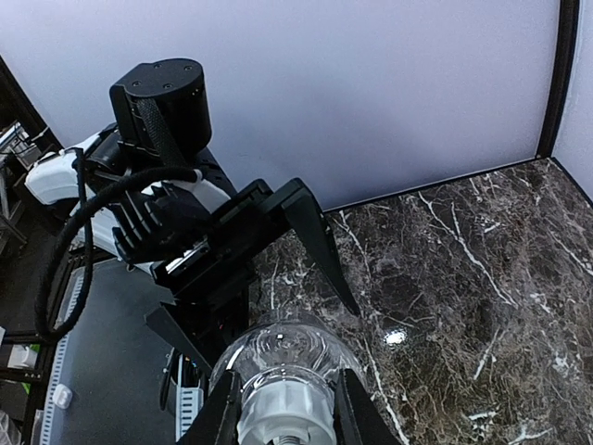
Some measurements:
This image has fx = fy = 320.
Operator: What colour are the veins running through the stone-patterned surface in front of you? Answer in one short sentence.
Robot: The veins are white.
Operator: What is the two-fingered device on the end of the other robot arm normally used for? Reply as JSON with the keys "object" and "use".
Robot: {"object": "robot gripper", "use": "grasping and holding objects"}
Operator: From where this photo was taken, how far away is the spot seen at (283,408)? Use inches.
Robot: 3.3 inches.
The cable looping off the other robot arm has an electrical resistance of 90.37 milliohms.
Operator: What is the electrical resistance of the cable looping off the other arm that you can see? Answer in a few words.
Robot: 90.37 milliohms
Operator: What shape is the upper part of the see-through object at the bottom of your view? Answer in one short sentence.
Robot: It is rounded, like a dome.
